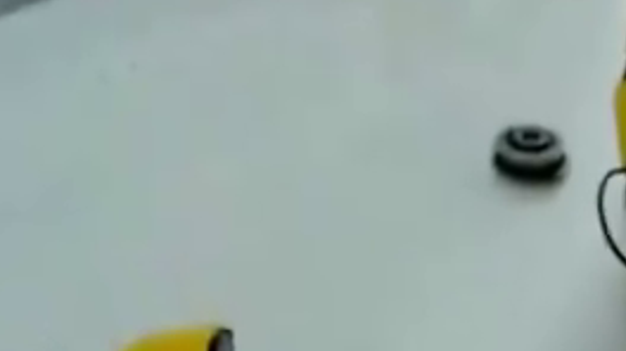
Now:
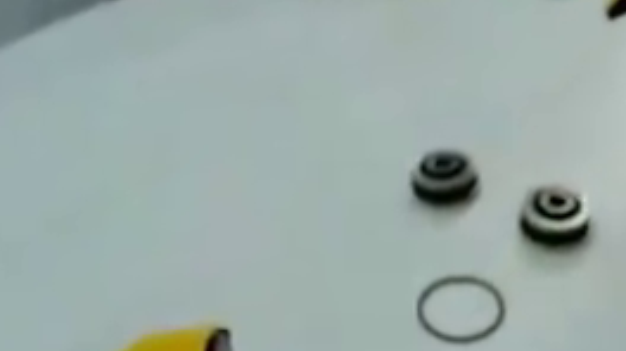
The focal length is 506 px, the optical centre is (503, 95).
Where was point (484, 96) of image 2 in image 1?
[534, 77]
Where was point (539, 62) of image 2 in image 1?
[577, 48]
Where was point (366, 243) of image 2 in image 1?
[452, 228]
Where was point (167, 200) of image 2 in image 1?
[181, 185]
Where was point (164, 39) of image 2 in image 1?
[152, 20]
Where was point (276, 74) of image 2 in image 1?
[291, 54]
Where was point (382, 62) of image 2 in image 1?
[410, 44]
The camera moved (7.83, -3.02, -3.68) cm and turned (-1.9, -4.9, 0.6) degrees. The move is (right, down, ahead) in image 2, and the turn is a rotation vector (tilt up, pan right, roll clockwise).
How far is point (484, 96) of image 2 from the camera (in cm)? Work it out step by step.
In image 1: (534, 77)
Lens distortion: small
Corrected for the turn = (534, 77) rotated by (1.9, 4.9, -0.6) degrees = (578, 59)
Parallax in x = 578 − 484 = 94 px
Pixels from centre = 578 − 503 = 75 px
Depth = (focal length × move right − pixels from centre × move ahead) / parallax = (506 × 7.83 − 75 × (-3.68)) / 94 = (3961.98 − (-276)) / 94 = 4237.98 / 94 = 45.1 cm
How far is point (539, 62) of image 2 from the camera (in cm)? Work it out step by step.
In image 1: (577, 48)
Lens distortion: small
Corrected for the turn = (577, 48) rotated by (1.9, 4.9, -0.6) degrees = (622, 29)
Parallax in x = 622 − 539 = 83 px
Pixels from centre = 622 − 503 = 119 px
Depth = (focal length × move right − pixels from centre × move ahead) / parallax = (506 × 7.83 − 119 × (-3.68)) / 83 = (3961.98 − (-437.92)) / 83 = 4399.9 / 83 = 53.0 cm
